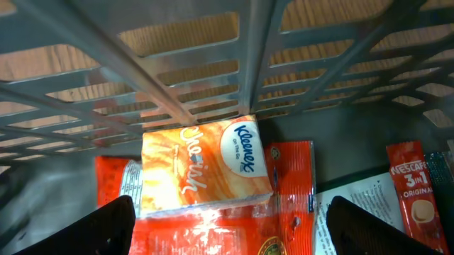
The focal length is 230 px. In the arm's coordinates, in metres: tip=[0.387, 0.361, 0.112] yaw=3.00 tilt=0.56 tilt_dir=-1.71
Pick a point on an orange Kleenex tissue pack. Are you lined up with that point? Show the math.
Orange Kleenex tissue pack: pixel (206, 166)
Where the gripper would land: (226, 195)
Error right in the picture ~ -0.011 m
Error up in the picture ~ 0.015 m
Picture right, in the arm's axes = (cos(yaw), sin(yaw)) = (cos(3.00), sin(3.00)) = (-0.990, 0.141)
Picture up, in the arm's axes = (-sin(yaw), cos(yaw)) = (-0.141, -0.990)
Move = error right * picture right + error up * picture up = -0.011 * (-0.990, 0.141) + 0.015 * (-0.141, -0.990) = (0.009, -0.016) m
Target = tip + move = (0.387, 0.361) + (0.009, -0.016) = (0.396, 0.345) m
Distance to move = sqrt(0.009**2 + (-0.016)**2) = 0.018 m
Lined up (within 0.02 m)? 0.018 < 0.02, so yes
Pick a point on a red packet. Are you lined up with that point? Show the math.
Red packet: pixel (291, 206)
Where the gripper would land: (226, 195)
Error right in the picture ~ 0.046 m
Error up in the picture ~ -0.015 m
Picture right, in the arm's axes = (cos(yaw), sin(yaw)) = (cos(3.00), sin(3.00)) = (-0.990, 0.141)
Picture up, in the arm's axes = (-sin(yaw), cos(yaw)) = (-0.141, -0.990)
Move = error right * picture right + error up * picture up = 0.046 * (-0.990, 0.141) + (-0.015) * (-0.141, -0.990) = (-0.043, 0.021) m
Target = tip + move = (0.387, 0.361) + (-0.043, 0.021) = (0.344, 0.382) m
Distance to move = sqrt((-0.043)**2 + 0.021**2) = 0.048 m
Lined up (within 0.02 m)? 0.048 >= 0.02, so no
